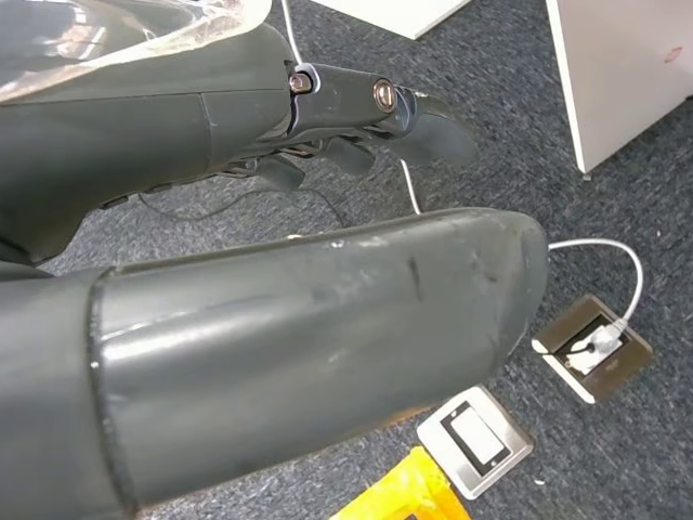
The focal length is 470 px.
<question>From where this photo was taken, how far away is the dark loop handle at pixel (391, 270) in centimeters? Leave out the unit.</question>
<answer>Not visible.</answer>
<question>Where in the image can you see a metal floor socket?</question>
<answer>(595, 349)</answer>
